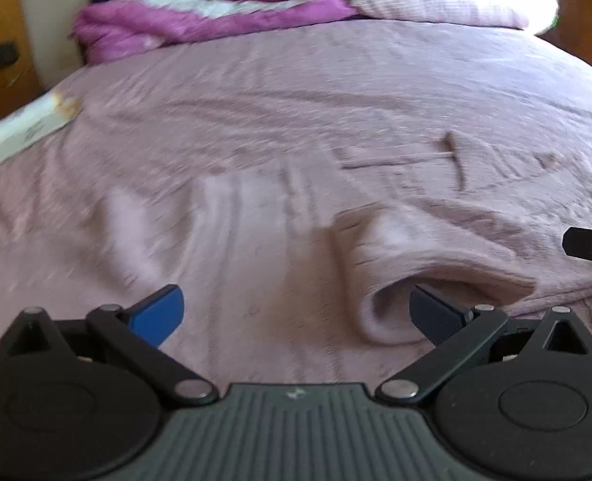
Prompt: So how far is pixel (587, 174) from the box at (21, 137)?
[A] 15.1 centimetres [B] 50.2 centimetres [C] 91.6 centimetres [D] 27.5 centimetres
Response: C

Prompt: Let me know whether the box at (21, 137) is farther from the camera than 40 centimetres.
[A] No [B] Yes
Response: B

Prompt: Give me the range from the camera to pixel (213, 212).
[A] 12.8 centimetres [B] 19.4 centimetres [C] 8.4 centimetres [D] 29.5 centimetres
Response: D

Prompt: What is the distance between the camera and pixel (95, 39)?
[A] 46.7 centimetres [B] 169.3 centimetres [C] 24.5 centimetres [D] 88.9 centimetres
Response: D

Prompt: Depth reading at pixel (181, 25)?
[A] 93.2 centimetres [B] 161.6 centimetres
Response: A

Prompt: Depth of pixel (413, 74) from the viewer?
[A] 115.4 centimetres [B] 55.1 centimetres
Response: B

Prompt: Determine the distance from pixel (413, 74) to pixel (181, 25).
[A] 21.5 centimetres [B] 79.7 centimetres [C] 51.5 centimetres [D] 33.3 centimetres
Response: B

